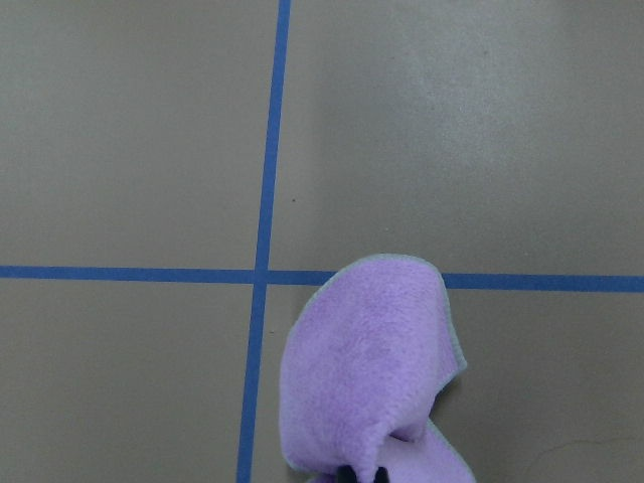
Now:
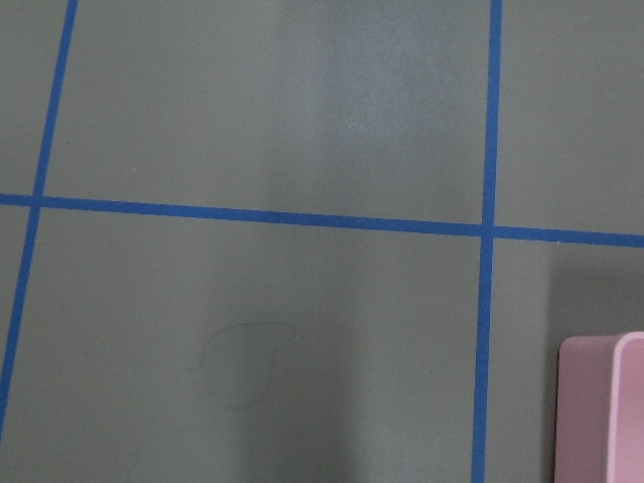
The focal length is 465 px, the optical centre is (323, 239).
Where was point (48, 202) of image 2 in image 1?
[275, 278]
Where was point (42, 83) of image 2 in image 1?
[255, 130]
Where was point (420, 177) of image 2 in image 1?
out of view
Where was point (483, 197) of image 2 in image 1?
out of view
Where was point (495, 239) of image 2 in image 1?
out of view
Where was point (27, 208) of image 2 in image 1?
[250, 287]
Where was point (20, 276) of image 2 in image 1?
[248, 375]
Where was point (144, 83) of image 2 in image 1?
[384, 120]
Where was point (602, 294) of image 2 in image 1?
out of view
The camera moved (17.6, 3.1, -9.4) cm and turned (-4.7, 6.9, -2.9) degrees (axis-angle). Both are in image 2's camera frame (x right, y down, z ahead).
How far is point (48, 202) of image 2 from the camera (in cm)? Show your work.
Match in image 1: (275, 278)
Lens distortion: small
Corrected for the turn = (275, 278) rotated by (4.7, -6.9, 2.9) degrees = (217, 236)
Shift in x = 217 − 48 = 169 px
Pixels from centre = 217 − 323 = -106 px
Depth = (focal length × move right − pixels from centre × move ahead) / shift = (465 × 17.6 − (-106) × (-9.4)) / 169 = (8184 − 996.4) / 169 = 7187.6 / 169 = 42.5 cm
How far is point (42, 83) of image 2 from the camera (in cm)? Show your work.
Match in image 1: (255, 130)
Lens distortion: small
Corrected for the turn = (255, 130) rotated by (4.7, -6.9, 2.9) degrees = (201, 81)
Shift in x = 201 − 42 = 159 px
Pixels from centre = 201 − 323 = -122 px
Depth = (focal length × move right − pixels from centre × move ahead) / shift = (465 × 17.6 − (-122) × (-9.4)) / 159 = (8184 − 1146.8) / 159 = 7037.2 / 159 = 44.3 cm
